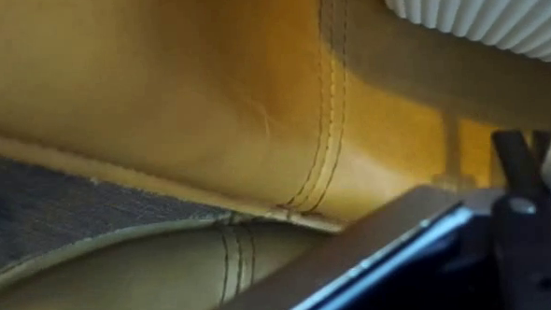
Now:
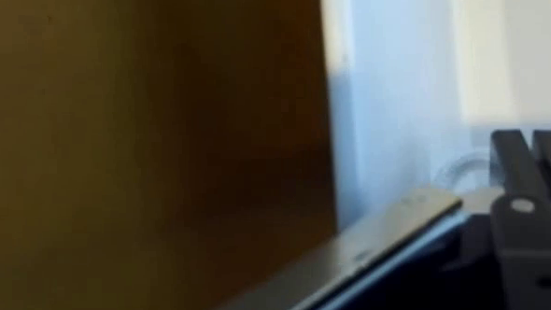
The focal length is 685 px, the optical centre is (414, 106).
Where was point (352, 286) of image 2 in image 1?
on the gripper
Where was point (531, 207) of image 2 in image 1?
on the gripper
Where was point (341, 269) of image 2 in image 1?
on the gripper
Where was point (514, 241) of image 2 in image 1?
on the gripper
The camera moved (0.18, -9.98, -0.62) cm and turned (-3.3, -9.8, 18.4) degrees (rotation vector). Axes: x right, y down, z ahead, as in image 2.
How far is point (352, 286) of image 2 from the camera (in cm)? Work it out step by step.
In image 1: it moves with the camera, so can't triangulate
Depth ≈ 10.2 cm
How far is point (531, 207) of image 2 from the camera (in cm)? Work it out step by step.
In image 1: it moves with the camera, so can't triangulate
Depth ≈ 12.5 cm
